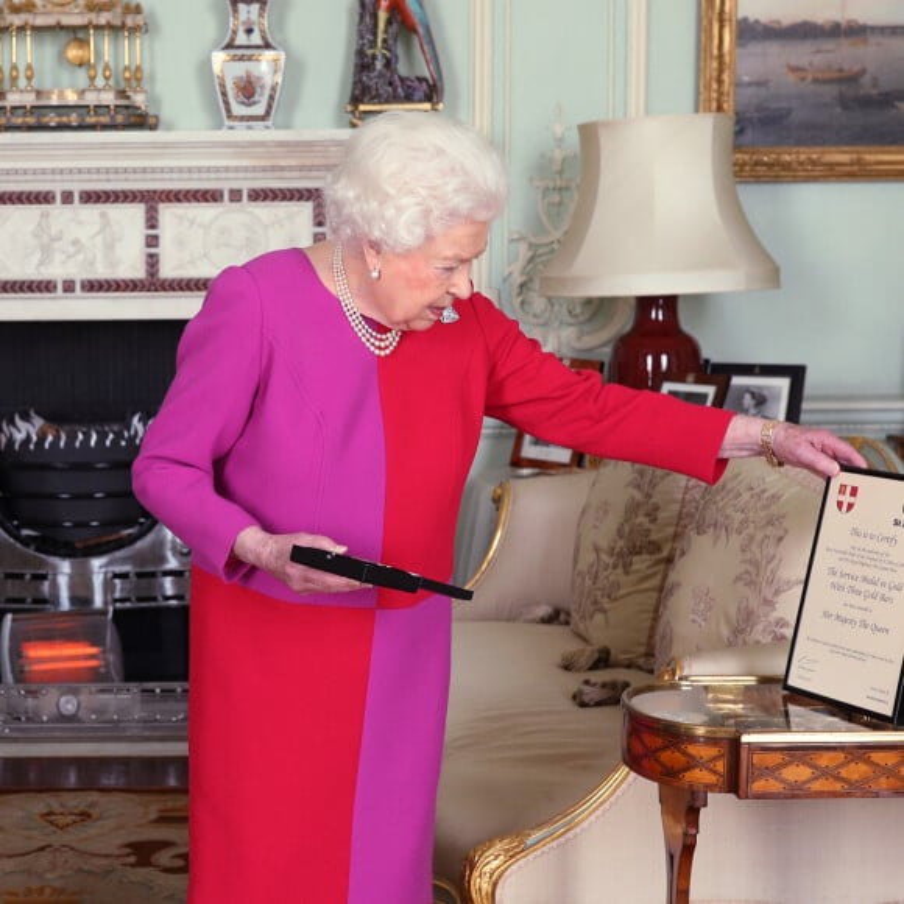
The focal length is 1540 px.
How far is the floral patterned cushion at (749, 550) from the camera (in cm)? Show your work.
Edges: (760, 460), (718, 651)
Physical span: about 33.2 cm
Span in pixels = sqrt((760 - 718)^2 + (651 - 460)^2) = 196 px
Depth = focal length * physical span / span in pixels = 1540 * 33.2 / 196 = 260.9 cm
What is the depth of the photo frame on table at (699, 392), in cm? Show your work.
Edges: (661, 382), (727, 392)
Physical span: about 17.0 cm
Span in pixels = sqrt((727 - 661)^2 + (392 - 382)^2) = 67 px
Depth = focal length * physical span / span in pixels = 1540 * 17.0 / 67 = 390.7 cm
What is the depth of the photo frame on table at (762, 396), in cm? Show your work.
Edges: (706, 365), (807, 369)
Physical span: about 26.4 cm
Span in pixels = sqrt((807 - 706)^2 + (369 - 365)^2) = 101 px
Depth = focal length * physical span / span in pixels = 1540 * 26.4 / 101 = 402.5 cm
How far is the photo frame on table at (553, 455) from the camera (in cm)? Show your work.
Edges: (566, 358), (546, 471)
Physical span: about 34.3 cm
Span in pixels = sqrt((566 - 546)^2 + (471 - 358)^2) = 115 px
Depth = focal length * physical span / span in pixels = 1540 * 34.3 / 115 = 459.3 cm
